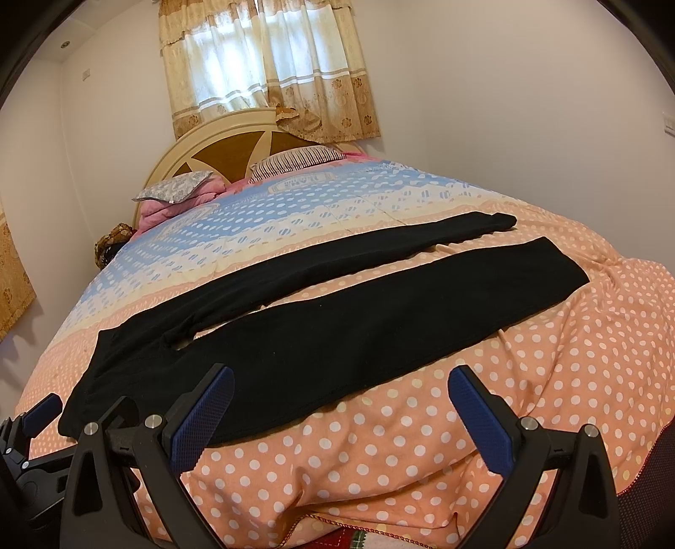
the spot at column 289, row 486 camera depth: 15.9cm.
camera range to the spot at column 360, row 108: 155.3cm.
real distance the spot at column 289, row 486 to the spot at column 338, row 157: 162.8cm.
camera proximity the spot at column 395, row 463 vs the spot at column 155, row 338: The spot at column 395, row 463.
